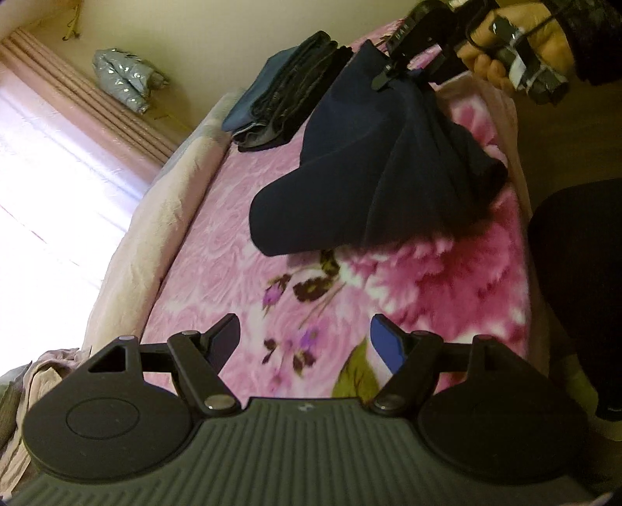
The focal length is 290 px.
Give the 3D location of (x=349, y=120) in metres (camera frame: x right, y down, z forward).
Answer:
(0.060, -0.183, 0.353)

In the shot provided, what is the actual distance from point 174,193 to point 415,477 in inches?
37.02

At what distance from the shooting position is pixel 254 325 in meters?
0.341

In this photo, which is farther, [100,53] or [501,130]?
[100,53]

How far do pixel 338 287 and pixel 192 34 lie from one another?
7.100ft

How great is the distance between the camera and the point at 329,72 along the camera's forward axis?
601 millimetres

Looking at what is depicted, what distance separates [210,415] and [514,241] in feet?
0.694

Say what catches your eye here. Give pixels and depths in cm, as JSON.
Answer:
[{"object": "pale cream quilt", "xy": [155, 241], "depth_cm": 75.7}, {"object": "floral bed", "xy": [218, 249], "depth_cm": 55.7}, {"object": "pink floral blanket", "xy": [408, 272], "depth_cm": 22.5}, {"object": "silvery grey puffy jacket", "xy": [124, 76], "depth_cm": 150.2}, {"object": "cream wall", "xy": [218, 35], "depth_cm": 147.0}]

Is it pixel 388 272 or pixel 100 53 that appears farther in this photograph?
pixel 100 53

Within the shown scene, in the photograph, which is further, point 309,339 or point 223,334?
point 309,339

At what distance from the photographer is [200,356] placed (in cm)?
8.5

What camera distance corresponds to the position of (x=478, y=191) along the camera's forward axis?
0.197m

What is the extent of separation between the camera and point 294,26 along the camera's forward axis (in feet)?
4.486

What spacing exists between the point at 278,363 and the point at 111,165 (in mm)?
2117

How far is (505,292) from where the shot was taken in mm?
156

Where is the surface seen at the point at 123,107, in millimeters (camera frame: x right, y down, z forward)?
(-1421, -1157, 1681)

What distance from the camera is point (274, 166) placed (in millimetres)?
572

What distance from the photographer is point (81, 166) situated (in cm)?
148.5
